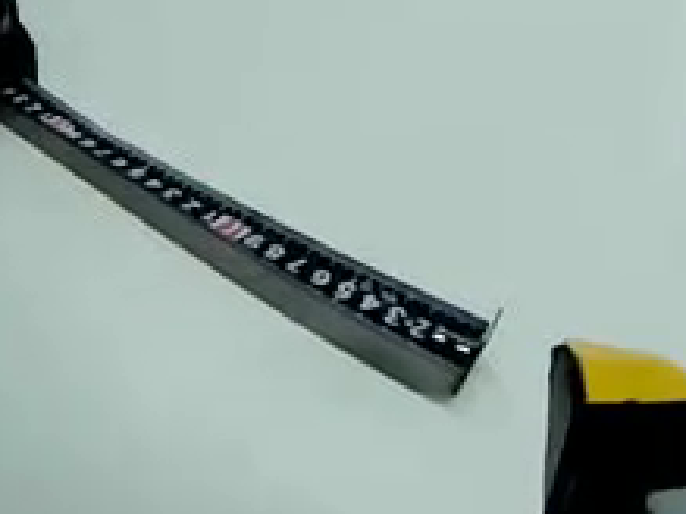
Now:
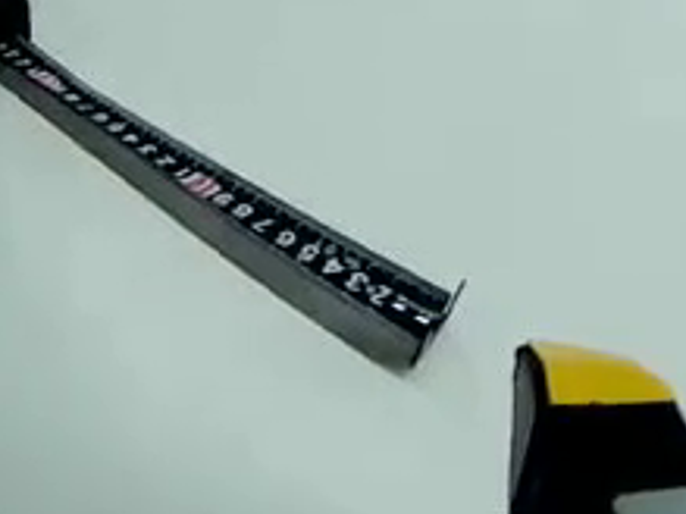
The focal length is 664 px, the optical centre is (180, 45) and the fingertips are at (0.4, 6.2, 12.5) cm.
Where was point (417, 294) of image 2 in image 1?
[455, 324]
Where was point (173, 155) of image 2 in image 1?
[199, 198]
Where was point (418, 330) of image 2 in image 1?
[459, 359]
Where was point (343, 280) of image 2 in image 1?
[381, 315]
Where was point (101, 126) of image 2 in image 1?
[121, 171]
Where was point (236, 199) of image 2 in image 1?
[267, 240]
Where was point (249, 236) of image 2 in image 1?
[281, 276]
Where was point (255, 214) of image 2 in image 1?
[287, 255]
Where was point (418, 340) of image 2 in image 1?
[460, 369]
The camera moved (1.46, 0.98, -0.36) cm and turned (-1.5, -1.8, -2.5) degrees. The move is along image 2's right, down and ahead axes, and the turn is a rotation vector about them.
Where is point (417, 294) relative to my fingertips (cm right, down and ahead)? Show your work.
In image 1: (455, 324)
Lens distortion: too large to triangulate
Depth by eye ≈ 19.7 cm
Right of the camera ≈ 7.7 cm
Down from the camera ≈ 8.2 cm
Offset = (right, down, depth) - fingertips = (7.7, 8.2, 19.7) - (0.4, 6.2, 12.5) = (7.3, 2.0, 7.2) cm
Between the fingers? no
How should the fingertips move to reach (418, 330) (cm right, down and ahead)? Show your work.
In image 1: (459, 359)
Lens distortion: too large to triangulate
Depth by eye ≈ 18.5 cm
Right of the camera ≈ 7.4 cm
Down from the camera ≈ 8.9 cm
Offset = (right, down, depth) - fingertips = (7.4, 8.9, 18.5) - (0.4, 6.2, 12.5) = (7.0, 2.7, 6.0) cm
Between the fingers? no
